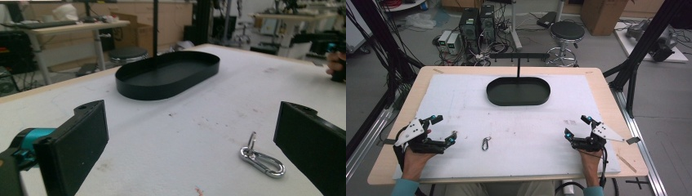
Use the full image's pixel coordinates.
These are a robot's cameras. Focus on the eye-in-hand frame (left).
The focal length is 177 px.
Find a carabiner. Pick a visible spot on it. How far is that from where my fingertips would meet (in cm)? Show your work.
Where the fingertips would meet: pixel (188, 108), depth ≈ 11.2 cm
Carabiner: pixel (260, 158), depth ≈ 20.5 cm
Ahead = object depth - fingertip depth = 20.5 - 11.2 = 9.3 cm
Right of the fingertips ≈ 9.3 cm
Down from the fingertips ≈ 6.5 cm
Straight-line distance = sqrt(ahead^2 + right^2 + down^2) = sqrt(9.3^2 + 9.3^2 + 6.5^2) = 14.7 cm
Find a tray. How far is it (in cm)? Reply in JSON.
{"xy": [167, 75], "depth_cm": 45.8}
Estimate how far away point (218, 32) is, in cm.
346.4
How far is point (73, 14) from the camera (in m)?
1.553
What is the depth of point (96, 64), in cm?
220.9
